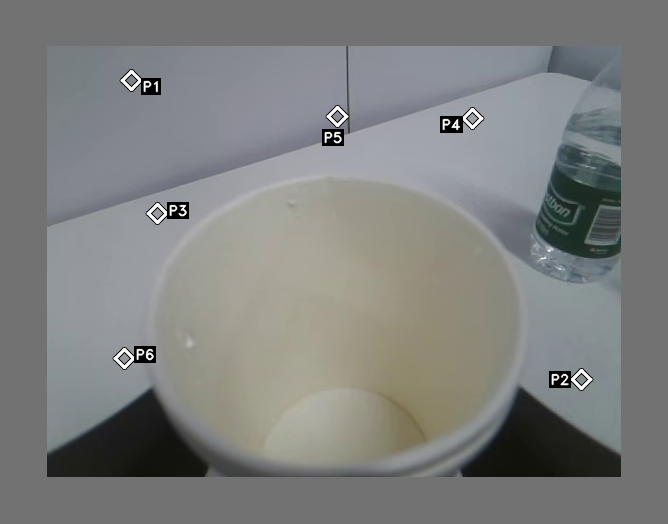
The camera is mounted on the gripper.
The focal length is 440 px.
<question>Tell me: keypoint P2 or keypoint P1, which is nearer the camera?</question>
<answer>keypoint P2</answer>
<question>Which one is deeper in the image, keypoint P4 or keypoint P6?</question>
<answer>keypoint P4</answer>
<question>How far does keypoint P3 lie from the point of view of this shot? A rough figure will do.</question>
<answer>approximately 0.35 metres</answer>
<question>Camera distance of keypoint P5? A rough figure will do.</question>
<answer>approximately 0.51 metres</answer>
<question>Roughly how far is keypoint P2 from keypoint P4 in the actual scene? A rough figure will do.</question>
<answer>approximately 0.39 metres</answer>
